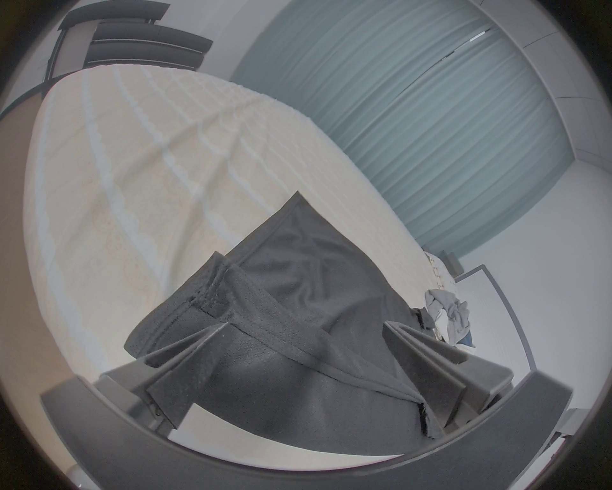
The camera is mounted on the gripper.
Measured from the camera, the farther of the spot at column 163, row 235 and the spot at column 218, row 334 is the spot at column 163, row 235.
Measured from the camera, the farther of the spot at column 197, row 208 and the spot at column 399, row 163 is the spot at column 399, row 163.
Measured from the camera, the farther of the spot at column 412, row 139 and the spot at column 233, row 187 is the spot at column 412, row 139.
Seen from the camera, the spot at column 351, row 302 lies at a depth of 21.7 centimeters.
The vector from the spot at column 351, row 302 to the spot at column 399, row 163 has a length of 156.3 centimeters.
